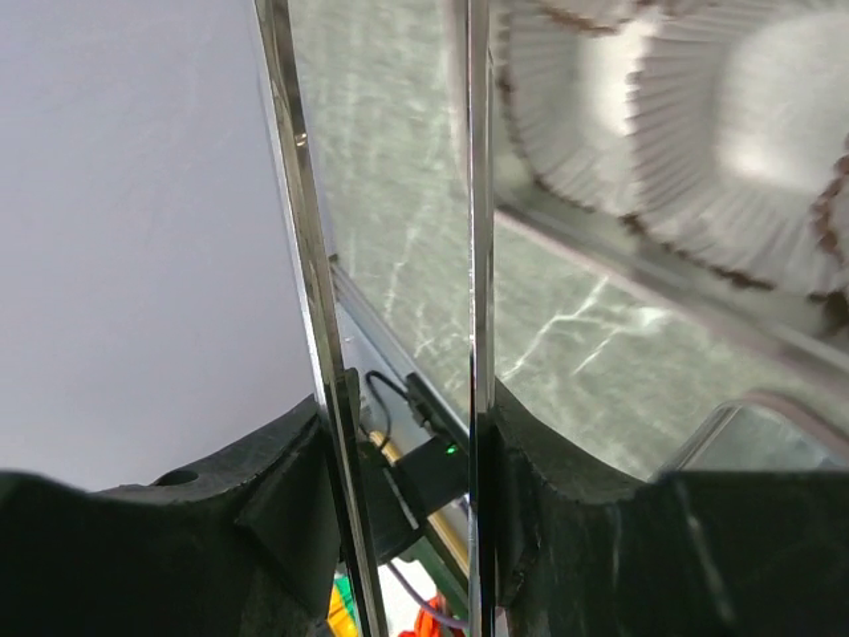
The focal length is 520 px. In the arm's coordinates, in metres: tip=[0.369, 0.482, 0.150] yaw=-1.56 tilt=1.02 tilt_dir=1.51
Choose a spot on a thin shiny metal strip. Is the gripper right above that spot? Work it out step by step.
Thin shiny metal strip: at (342, 427)
Going straight down, the gripper lands at: (695, 242)
Offset right in the image ~ 0.017 m, after correcting for the viewing angle (in raw pixels, the point is left of the landing spot)
Offset up in the image ~ 0.022 m, after correcting for the viewing angle (in raw pixels, the point is below the landing spot)
Image right, in the arm's axes = (cos(yaw), sin(yaw)) = (cos(-1.56), sin(-1.56)) = (0.011, -1.000)
Image up, in the arm's axes = (-sin(yaw), cos(yaw)) = (1.000, 0.011)
Move = offset right * image right + offset up * image up = 0.017 * (0.011, -1.000) + 0.022 * (1.000, 0.011) = (0.022, -0.017) m
Target = tip + move = (0.369, 0.482) + (0.022, -0.017) = (0.391, 0.465) m
Distance to move = sqrt(0.022**2 + (-0.017)**2) = 0.028 m
Lined up (within 0.02 m)? 0.028 >= 0.02, so no
